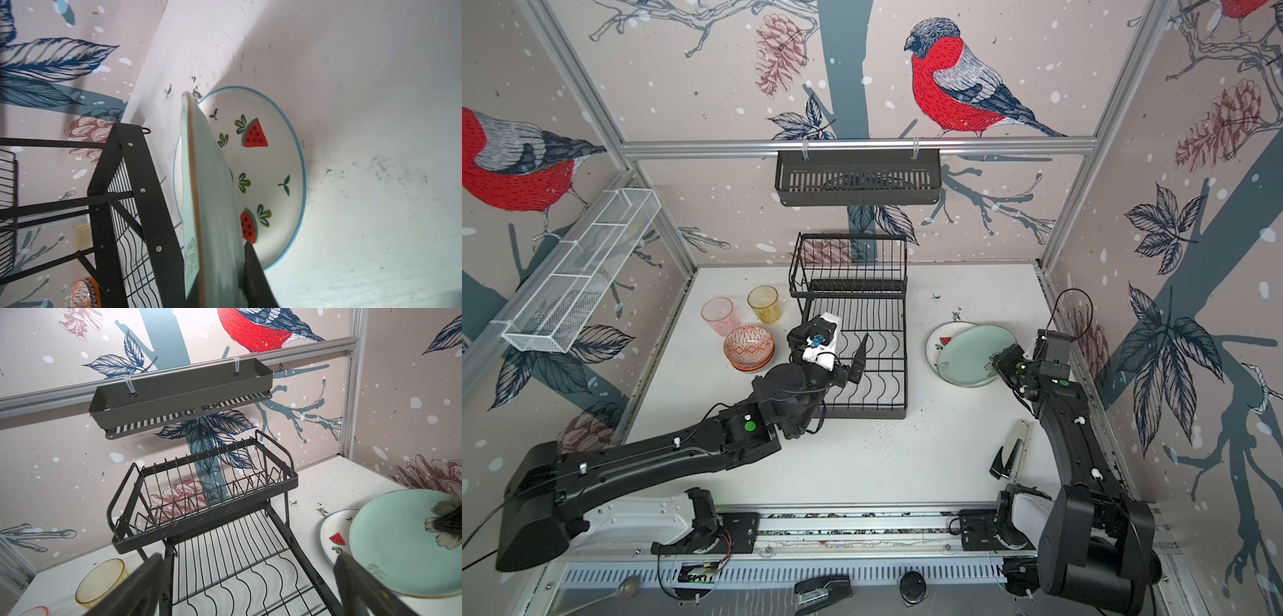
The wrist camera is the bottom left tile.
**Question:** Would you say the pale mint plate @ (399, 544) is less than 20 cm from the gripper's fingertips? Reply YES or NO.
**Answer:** NO

